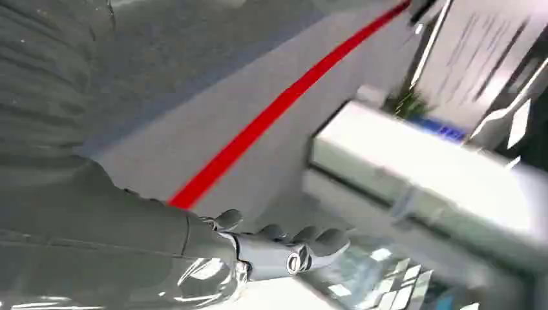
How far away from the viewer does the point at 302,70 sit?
2.517 m
